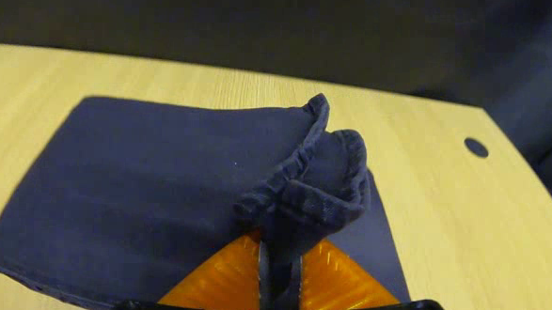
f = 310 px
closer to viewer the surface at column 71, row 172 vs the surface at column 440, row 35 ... The surface at column 71, row 172.
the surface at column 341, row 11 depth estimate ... 13.3 inches.
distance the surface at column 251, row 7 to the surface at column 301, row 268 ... 13.7 inches.
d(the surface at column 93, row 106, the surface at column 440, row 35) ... 18.5 inches.
